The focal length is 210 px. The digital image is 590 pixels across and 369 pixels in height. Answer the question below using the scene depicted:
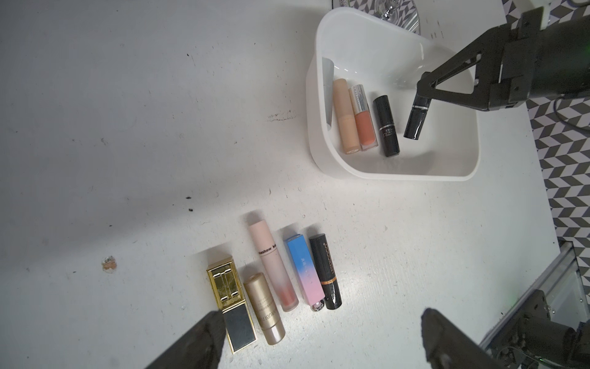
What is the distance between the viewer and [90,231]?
0.17 metres

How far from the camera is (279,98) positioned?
0.25m

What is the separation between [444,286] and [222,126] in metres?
0.39

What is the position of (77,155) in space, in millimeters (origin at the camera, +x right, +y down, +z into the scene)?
(-196, -34, 172)

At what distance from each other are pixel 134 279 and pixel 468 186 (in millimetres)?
494

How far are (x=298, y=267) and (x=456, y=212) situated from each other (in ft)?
0.99

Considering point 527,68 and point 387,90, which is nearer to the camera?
point 527,68

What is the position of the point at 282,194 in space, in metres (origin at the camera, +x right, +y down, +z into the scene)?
(-0.035, -0.004, 0.239)

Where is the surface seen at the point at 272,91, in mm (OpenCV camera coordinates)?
(-48, -119, 243)

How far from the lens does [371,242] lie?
28.5 centimetres

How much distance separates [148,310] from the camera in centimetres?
18.2

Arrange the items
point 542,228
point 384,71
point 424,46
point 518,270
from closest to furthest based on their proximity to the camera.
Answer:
point 424,46 < point 384,71 < point 518,270 < point 542,228

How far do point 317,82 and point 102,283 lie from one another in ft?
0.82

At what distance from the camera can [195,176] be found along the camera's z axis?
20.5 centimetres

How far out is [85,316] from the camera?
0.17m

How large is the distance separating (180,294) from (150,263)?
0.04 m

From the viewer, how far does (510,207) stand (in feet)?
1.43

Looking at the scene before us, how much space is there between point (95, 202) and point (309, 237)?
0.20 metres

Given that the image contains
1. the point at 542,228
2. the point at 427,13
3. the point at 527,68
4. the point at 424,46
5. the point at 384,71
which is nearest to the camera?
the point at 527,68

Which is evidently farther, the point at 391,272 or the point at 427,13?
the point at 427,13

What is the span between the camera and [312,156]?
0.820ft

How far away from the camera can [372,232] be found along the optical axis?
28.6 cm

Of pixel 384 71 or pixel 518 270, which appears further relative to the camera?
pixel 518 270
